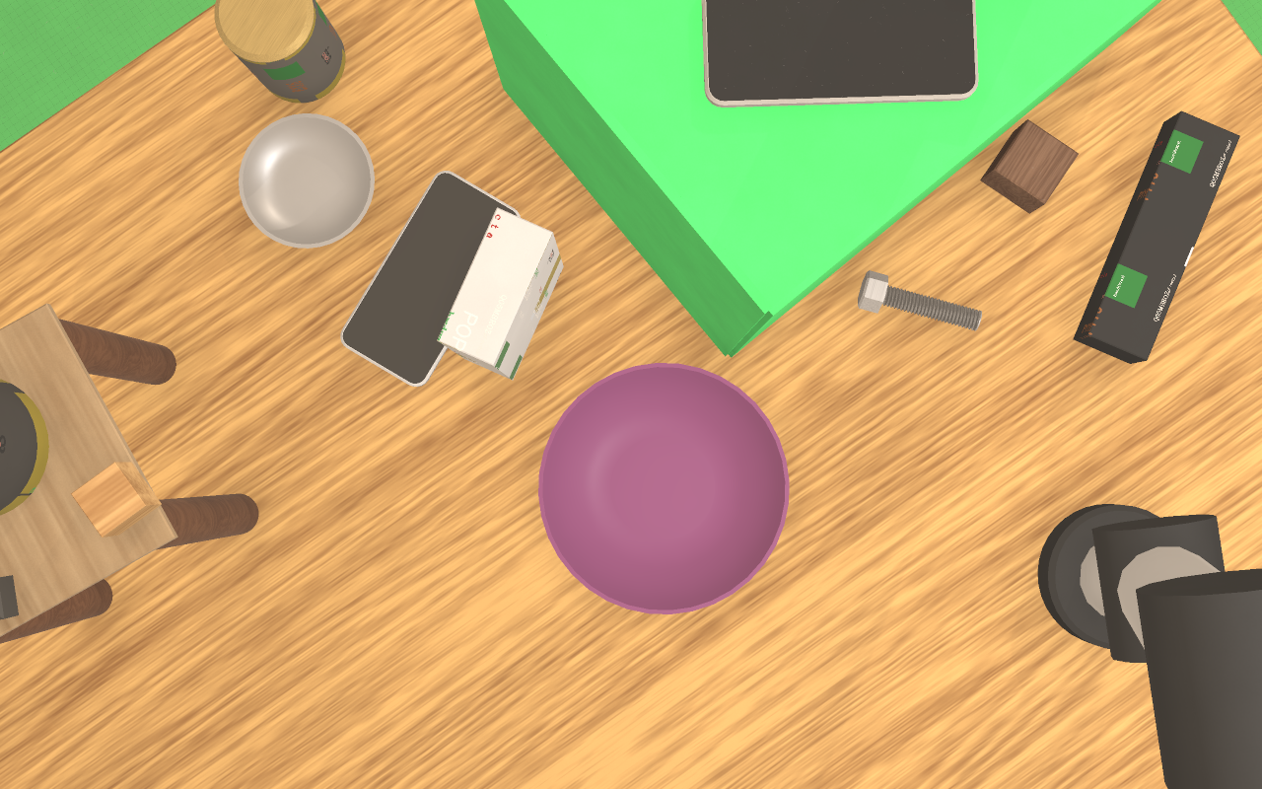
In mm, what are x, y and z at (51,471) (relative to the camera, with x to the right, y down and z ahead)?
(-336, 45, 883)

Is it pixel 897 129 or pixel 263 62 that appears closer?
pixel 897 129

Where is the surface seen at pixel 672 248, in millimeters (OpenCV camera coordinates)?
(26, -90, 931)

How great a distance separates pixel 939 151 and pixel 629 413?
370mm

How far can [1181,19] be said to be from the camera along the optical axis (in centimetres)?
112.8

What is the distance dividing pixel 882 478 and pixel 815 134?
1.237ft

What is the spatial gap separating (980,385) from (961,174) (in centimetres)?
15.6

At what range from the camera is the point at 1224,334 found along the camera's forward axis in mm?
1117

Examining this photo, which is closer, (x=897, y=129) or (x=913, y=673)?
(x=897, y=129)

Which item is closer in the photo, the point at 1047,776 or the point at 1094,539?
the point at 1094,539

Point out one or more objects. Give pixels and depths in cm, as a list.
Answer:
- box (1156,238): 108.2 cm
- can (284,45): 100.1 cm

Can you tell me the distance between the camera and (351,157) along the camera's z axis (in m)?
1.112

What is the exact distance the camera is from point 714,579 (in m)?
1.085

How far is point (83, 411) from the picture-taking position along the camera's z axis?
88.5cm

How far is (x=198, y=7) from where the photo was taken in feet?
6.502

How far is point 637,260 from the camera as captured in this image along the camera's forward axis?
111.8 cm

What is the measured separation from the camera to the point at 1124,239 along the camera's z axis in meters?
1.092

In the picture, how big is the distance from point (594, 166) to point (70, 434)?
36.0 cm
